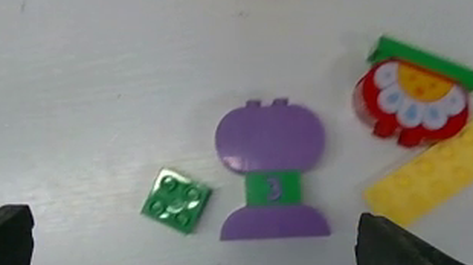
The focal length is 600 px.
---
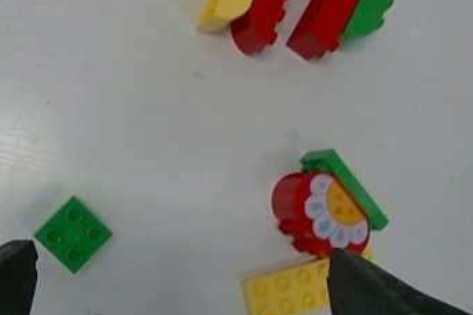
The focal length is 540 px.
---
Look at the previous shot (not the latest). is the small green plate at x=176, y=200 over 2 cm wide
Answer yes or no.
yes
